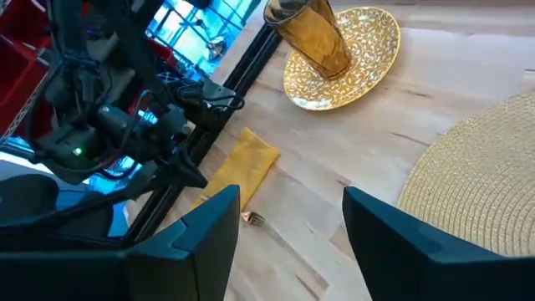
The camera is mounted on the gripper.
Query: how far sideways is the round woven placemat at (469, 191) from the tool tip
Measure in centimeters. A rough figure will do.
Result: right: 22 cm
